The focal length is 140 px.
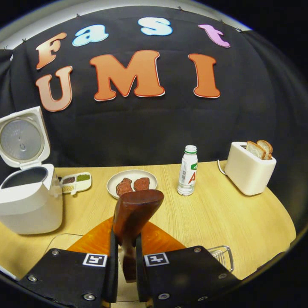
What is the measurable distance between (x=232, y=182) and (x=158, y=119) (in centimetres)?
49.2

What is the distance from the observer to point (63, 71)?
498mm

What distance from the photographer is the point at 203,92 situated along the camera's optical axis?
0.622 m

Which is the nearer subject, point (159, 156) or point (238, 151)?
point (238, 151)

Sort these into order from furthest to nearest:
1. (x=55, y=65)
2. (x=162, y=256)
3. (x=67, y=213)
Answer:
(x=55, y=65) > (x=67, y=213) > (x=162, y=256)

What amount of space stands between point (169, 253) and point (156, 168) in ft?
2.095

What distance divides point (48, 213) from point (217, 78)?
96.4cm

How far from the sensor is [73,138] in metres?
0.681

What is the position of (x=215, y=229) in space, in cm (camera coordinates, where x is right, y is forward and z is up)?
(19.3, 30.9, -23.6)

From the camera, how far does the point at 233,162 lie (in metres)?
0.521

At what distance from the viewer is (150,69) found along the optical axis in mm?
565

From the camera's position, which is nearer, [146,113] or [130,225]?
[130,225]

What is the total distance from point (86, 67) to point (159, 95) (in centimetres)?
42.4

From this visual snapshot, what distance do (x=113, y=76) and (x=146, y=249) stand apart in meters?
0.742

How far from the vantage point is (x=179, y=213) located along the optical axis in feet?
1.290

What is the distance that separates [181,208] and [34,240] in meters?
0.499

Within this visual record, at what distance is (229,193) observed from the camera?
45.7cm

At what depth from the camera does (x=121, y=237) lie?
8.9 centimetres

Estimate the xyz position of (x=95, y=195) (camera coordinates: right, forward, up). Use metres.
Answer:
(-0.228, 0.490, -0.191)

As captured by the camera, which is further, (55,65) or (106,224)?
(55,65)

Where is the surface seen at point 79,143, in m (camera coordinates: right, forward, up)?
(-0.422, 0.700, 0.071)

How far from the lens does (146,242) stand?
0.290ft

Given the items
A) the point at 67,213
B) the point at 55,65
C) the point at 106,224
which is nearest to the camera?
the point at 106,224
